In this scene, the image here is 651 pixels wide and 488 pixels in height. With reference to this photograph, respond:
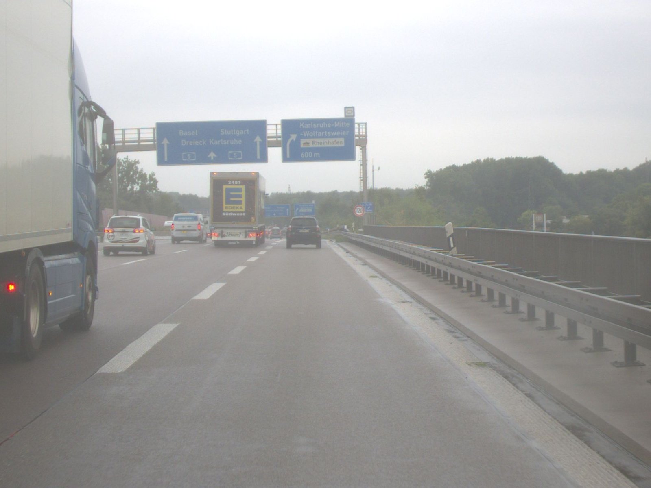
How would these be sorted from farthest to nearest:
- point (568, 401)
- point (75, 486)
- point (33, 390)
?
point (33, 390) > point (568, 401) > point (75, 486)

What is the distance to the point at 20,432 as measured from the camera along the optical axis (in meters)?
9.16

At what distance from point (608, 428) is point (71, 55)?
8.52m

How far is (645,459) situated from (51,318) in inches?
316

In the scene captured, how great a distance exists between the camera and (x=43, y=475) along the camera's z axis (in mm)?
7709

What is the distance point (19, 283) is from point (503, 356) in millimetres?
4848

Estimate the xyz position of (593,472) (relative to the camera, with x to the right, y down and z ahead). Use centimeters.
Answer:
(148, 126, 773)

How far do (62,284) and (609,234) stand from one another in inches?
275

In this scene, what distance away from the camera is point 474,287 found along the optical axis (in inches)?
952

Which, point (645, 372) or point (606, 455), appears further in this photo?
point (645, 372)

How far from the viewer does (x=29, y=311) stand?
44.5 feet

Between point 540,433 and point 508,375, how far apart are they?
312cm

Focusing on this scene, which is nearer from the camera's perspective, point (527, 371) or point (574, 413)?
point (574, 413)

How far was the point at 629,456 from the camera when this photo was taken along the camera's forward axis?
26.9 ft

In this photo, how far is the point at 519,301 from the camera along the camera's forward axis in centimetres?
2011

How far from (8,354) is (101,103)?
19.4ft

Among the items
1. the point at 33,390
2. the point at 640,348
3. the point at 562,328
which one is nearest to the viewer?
the point at 33,390

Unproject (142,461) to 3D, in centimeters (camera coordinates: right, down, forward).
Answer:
(-107, 126, 812)

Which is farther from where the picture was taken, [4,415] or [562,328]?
[562,328]

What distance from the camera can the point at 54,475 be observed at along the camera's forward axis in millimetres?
7753

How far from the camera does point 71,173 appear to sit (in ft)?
52.1

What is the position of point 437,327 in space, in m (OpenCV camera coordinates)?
(1.39, 1.04, 17.41)

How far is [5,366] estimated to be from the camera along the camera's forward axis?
13131 mm
